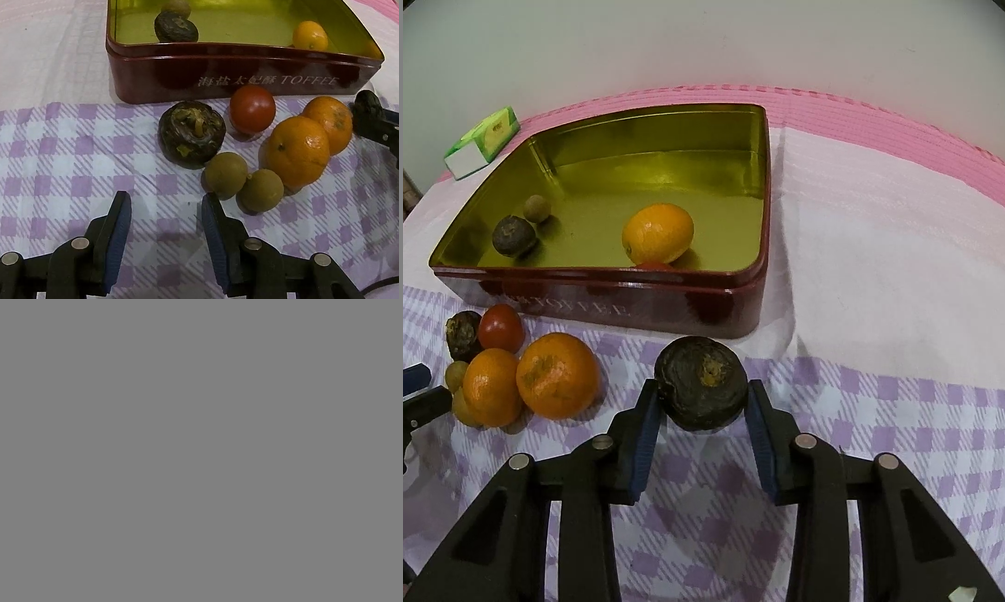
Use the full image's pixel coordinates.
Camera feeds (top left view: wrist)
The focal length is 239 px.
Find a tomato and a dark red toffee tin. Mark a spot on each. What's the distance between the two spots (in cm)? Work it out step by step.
Tomato: at (252, 109), depth ≈ 13.6 cm
Dark red toffee tin: at (242, 79), depth ≈ 14.9 cm
Offset across the image ≈ 2.1 cm
Depth offset = 14.9 - 13.6 = 1.3 cm
Straight-line distance = sqrt(offset across the image^2 + depth offset^2) = sqrt(2.1^2 + 1.3^2) = 2.5 cm
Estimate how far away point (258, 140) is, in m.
0.153
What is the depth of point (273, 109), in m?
0.138
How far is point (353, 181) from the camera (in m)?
0.141
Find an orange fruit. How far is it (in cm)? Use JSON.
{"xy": [310, 34], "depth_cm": 16.7}
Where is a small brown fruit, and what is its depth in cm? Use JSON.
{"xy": [176, 7], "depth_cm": 18.1}
